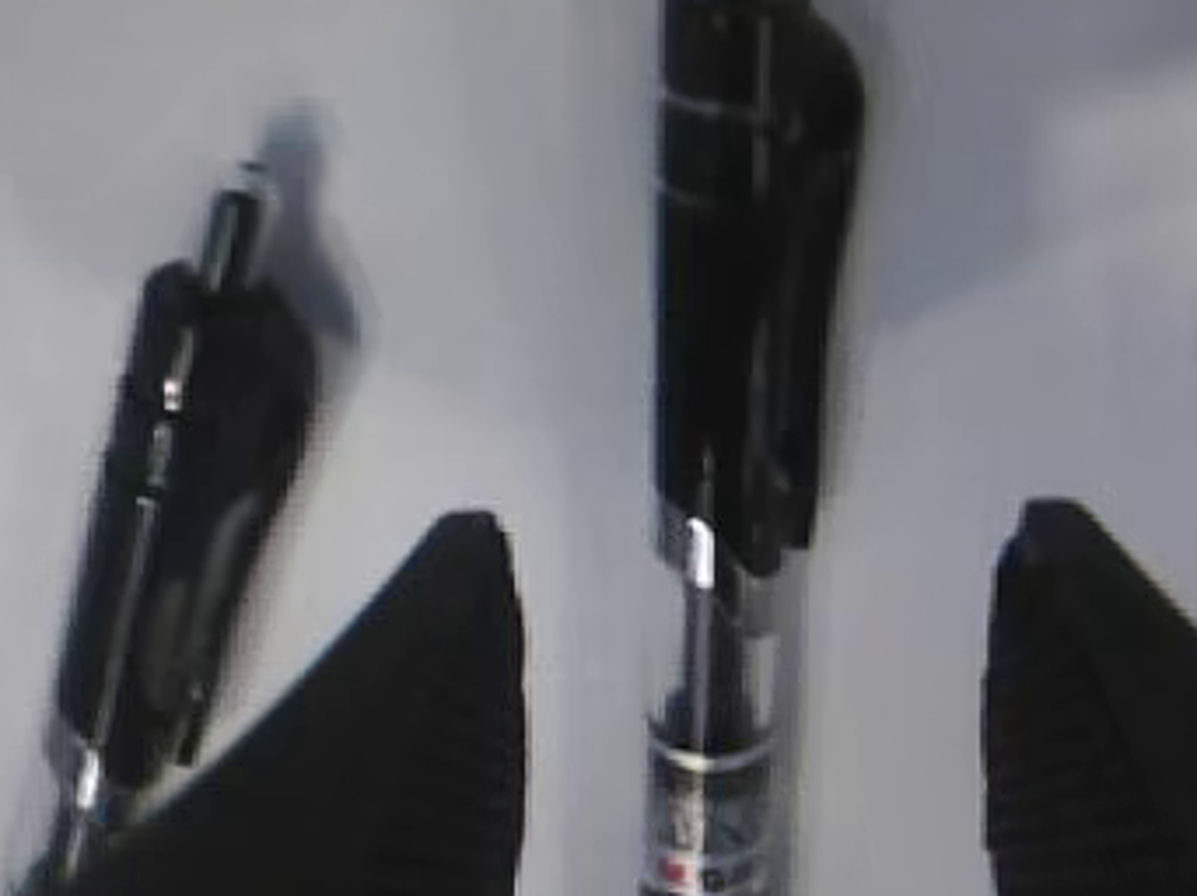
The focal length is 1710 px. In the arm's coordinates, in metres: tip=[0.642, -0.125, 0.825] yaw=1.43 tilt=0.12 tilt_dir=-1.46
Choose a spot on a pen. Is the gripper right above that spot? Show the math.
Pen: at (218, 369)
Spot straight below the gripper: (769, 394)
Error right in the picture ≈ -0.046 m
Error up in the picture ≈ -0.001 m
Picture right, in the arm's axes = (cos(yaw), sin(yaw)) = (cos(1.43), sin(1.43)) = (0.140, 0.990)
Picture up, in the arm's axes = (-sin(yaw), cos(yaw)) = (-0.990, 0.140)
Move = error right × picture right + error up × picture up = -0.046 × (0.140, 0.990) + (-0.001) × (-0.990, 0.140) = (-0.005, -0.046) m
Goal = tip + move = (0.642, -0.125) + (-0.005, -0.046) = (0.637, -0.171) m
Length of the move = √((-0.005)² + (-0.046)²) = 0.046 m
Lined up (within 0.02 m)? 0.046 ≥ 0.02, so no
